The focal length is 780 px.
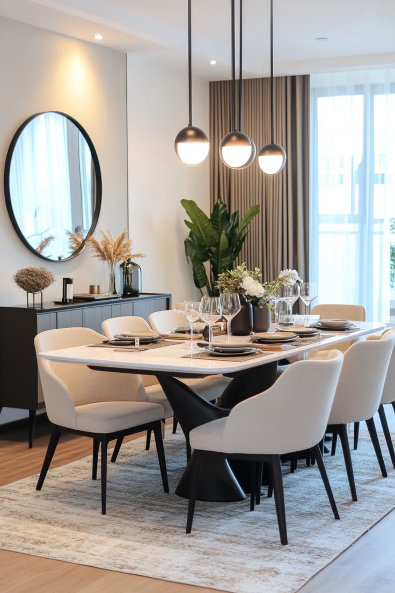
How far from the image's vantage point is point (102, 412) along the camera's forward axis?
3643mm

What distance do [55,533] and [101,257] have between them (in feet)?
9.57

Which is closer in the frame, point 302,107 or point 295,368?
point 295,368

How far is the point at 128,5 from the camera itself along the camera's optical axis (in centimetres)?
551

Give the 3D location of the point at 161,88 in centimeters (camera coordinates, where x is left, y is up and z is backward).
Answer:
(32, 185, -696)

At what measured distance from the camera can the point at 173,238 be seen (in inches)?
284

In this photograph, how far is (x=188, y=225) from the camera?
712 cm

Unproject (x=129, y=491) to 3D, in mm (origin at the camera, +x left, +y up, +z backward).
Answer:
(337, -967, -3883)

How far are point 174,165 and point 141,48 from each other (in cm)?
132

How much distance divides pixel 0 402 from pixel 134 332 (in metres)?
1.49

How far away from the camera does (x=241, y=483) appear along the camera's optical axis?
3875 millimetres

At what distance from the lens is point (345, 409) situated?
145 inches

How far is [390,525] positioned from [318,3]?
3645 millimetres

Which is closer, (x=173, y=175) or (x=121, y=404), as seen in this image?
(x=121, y=404)

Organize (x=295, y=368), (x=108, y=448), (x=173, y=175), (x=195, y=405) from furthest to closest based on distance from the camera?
(x=173, y=175) > (x=108, y=448) > (x=195, y=405) > (x=295, y=368)

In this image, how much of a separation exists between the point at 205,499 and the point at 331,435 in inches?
66.9

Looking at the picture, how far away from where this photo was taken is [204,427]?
3305 mm

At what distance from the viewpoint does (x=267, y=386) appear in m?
3.86

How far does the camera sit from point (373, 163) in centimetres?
729

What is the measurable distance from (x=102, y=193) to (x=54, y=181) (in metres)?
0.61

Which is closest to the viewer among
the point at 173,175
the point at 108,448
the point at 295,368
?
the point at 295,368

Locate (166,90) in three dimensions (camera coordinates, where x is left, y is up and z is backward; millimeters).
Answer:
(283, 1852, -7031)

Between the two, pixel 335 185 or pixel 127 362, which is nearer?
pixel 127 362
